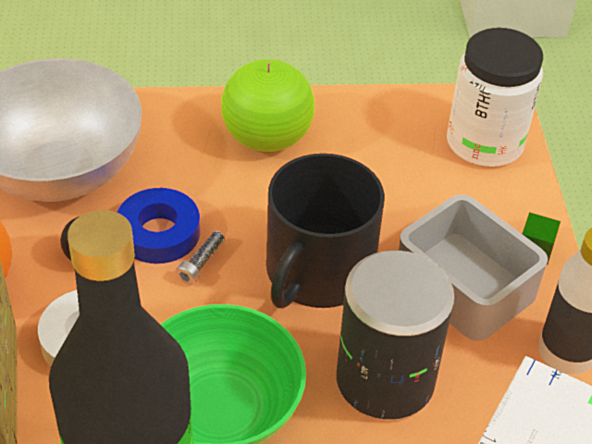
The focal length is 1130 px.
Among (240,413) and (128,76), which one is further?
(128,76)

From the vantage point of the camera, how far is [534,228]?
91.9cm

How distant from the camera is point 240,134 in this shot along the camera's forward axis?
97.2 cm

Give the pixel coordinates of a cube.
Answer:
(541, 231)

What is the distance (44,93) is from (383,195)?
33.7 cm

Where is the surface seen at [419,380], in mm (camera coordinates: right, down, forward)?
(86, 111, 788)

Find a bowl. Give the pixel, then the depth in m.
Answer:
[238, 373], 0.839 m

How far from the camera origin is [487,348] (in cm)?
86.9

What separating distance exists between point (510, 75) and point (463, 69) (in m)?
0.045

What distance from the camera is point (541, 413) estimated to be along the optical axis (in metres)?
0.567

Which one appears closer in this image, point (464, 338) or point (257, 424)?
point (257, 424)

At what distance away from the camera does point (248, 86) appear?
0.959 meters

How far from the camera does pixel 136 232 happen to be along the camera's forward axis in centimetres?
91.1

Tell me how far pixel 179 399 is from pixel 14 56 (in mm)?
1988

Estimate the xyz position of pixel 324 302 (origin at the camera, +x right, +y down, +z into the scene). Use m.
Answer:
(0.022, 0.063, 0.884)

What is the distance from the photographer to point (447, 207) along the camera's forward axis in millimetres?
908

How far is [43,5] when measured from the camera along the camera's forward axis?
2590 mm

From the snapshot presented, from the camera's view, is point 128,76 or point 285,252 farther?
point 128,76

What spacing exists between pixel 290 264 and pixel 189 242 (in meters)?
0.121
